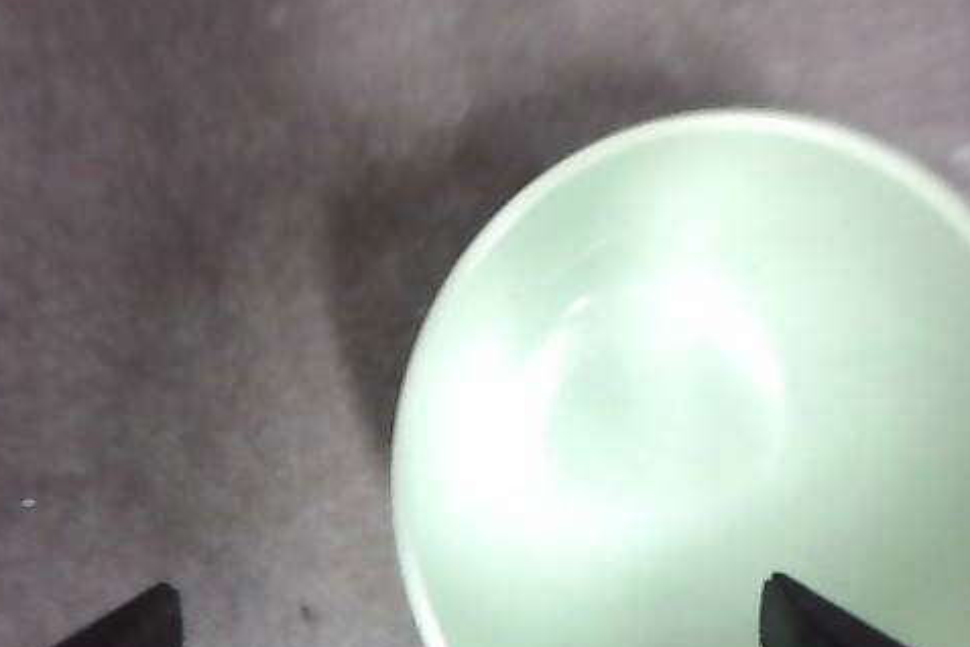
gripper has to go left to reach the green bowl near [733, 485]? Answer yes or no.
no
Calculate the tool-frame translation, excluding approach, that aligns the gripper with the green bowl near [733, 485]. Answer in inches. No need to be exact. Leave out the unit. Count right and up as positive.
(2, -1)
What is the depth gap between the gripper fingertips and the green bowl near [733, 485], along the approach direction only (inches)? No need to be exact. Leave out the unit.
4
